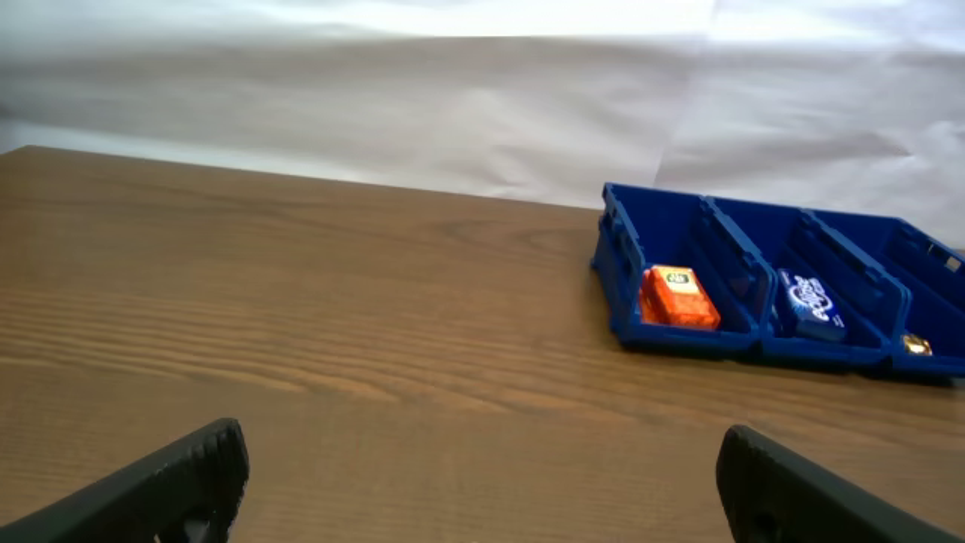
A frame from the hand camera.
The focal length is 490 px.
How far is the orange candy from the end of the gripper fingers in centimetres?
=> 32.2
